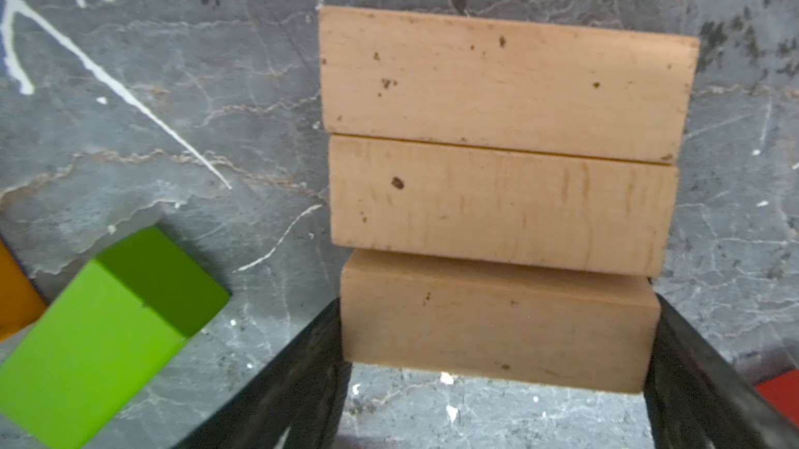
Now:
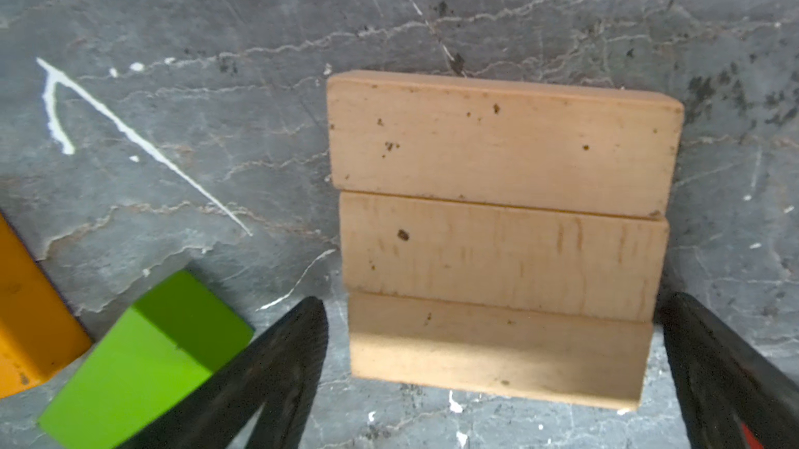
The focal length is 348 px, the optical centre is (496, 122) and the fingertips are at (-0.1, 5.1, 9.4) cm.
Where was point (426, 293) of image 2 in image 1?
[421, 247]
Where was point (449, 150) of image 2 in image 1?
[451, 87]
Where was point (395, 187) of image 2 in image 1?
[391, 129]
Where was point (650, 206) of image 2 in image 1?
[662, 149]
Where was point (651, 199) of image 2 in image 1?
[663, 142]
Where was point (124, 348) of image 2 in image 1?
[84, 308]
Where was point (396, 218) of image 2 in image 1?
[391, 164]
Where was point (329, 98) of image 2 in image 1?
[322, 29]
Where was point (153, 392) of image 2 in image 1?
[116, 360]
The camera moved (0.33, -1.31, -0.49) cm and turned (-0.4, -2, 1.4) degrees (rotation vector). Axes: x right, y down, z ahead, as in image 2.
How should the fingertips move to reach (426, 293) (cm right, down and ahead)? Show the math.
Match in image 1: (421, 247)
Lens distortion: small
With the camera's turn undone = (421, 247) rotated by (0.4, 2, -1.4) degrees = (437, 245)
Shift in y = 245 - 293 = -48 px
Pixels from centre = 245 - 122 = 123 px
Depth = (focal length × move down - pixels from centre × move ahead) / shift = (348 × (-1.31) - 123 × (-0.49)) / (-48) = (-455.88 - (-60.27)) / (-48) = -395.61 / (-48) = 8.2 cm
Right of the camera ≈ -1.7 cm
Down from the camera ≈ 3.8 cm
From the fingertips = (right, down, depth) - fingertips = (-1.7, 3.8, 8.2) - (-0.1, 5.1, 9.4) = (-1.6, -1.3, -1.2) cm
If I closed now, would that point be between the fingertips? maybe
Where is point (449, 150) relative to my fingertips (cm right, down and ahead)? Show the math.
Match in image 1: (451, 87)
Lens distortion: small
With the camera's turn undone = (451, 87) rotated by (0.4, 2, -1.4) degrees = (462, 86)
Shift in y = 86 - 150 = -64 px
Pixels from centre = 86 - 122 = -36 px
Depth = (focal length × move down - pixels from centre × move ahead) / shift = (348 × (-1.31) - (-36) × (-0.49)) / (-64) = (-455.88 - 17.64) / (-64) = -473.52 / (-64) = 7.4 cm
Right of the camera = (x - centre x) × depth / focal length = (449 - 496) × 7.4 / 348 = -1.0 cm
Down from the camera = (y - centre y) × depth / focal length = (150 - 122) × 7.4 / 348 = 0.6 cm
From the fingertips = (right, down, depth) - fingertips = (-1.0, 0.6, 7.4) - (-0.1, 5.1, 9.4) = (-0.9, -4.5, -2.0) cm
If I closed now, would that point be between the fingertips? no
